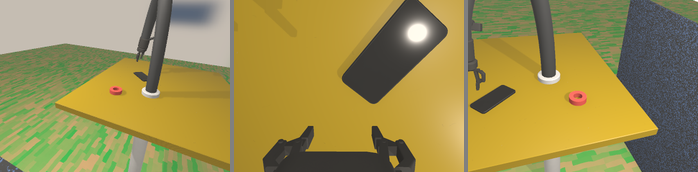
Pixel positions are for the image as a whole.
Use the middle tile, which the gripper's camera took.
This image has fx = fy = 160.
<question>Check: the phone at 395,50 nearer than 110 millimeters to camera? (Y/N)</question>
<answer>N</answer>
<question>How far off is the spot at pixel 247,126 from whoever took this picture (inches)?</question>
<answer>12.0 inches</answer>
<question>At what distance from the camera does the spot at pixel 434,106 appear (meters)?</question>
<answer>0.245 meters</answer>
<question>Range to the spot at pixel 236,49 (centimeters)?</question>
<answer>24.5 centimeters</answer>
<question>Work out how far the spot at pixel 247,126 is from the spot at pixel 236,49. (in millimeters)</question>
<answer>150 millimeters</answer>
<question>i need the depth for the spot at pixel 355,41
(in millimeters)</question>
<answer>219 millimeters</answer>
